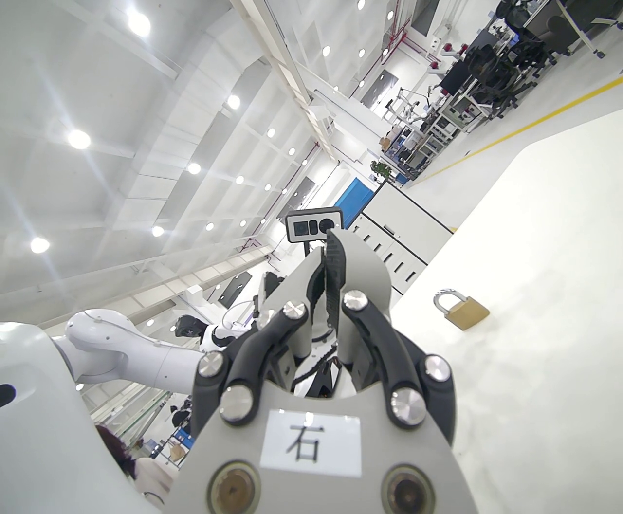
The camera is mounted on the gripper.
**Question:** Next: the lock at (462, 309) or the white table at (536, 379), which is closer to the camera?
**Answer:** white table

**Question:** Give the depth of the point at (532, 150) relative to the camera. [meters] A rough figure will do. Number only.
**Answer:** 0.44

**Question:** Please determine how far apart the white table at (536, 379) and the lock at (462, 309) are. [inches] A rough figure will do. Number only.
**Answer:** 4

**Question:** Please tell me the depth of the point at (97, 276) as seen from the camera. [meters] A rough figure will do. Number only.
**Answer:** 3.30

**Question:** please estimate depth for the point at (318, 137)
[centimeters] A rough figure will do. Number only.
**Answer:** 589

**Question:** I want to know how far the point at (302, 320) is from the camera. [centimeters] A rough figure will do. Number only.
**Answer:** 8

